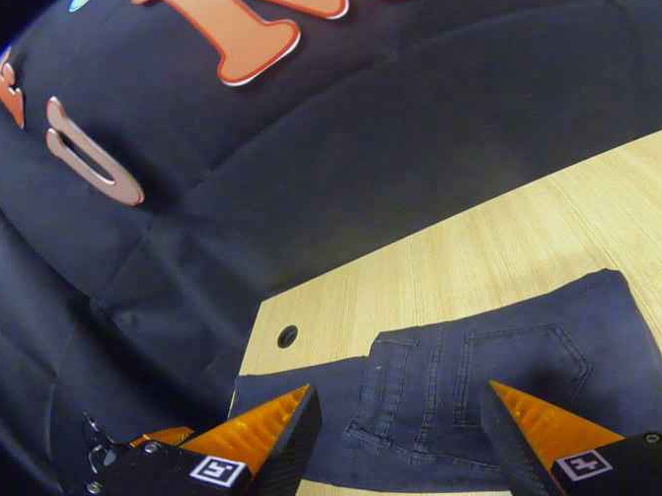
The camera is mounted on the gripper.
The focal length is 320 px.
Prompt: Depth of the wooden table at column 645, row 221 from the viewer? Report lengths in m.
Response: 0.235m.

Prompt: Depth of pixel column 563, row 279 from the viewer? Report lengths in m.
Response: 0.284m.

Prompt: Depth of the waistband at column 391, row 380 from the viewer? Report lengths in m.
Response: 0.303m.

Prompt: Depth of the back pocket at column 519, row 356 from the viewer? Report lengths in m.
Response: 0.226m.

